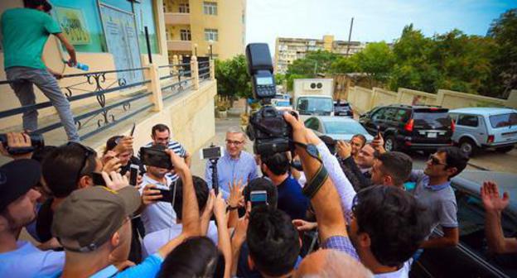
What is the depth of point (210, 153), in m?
1.954
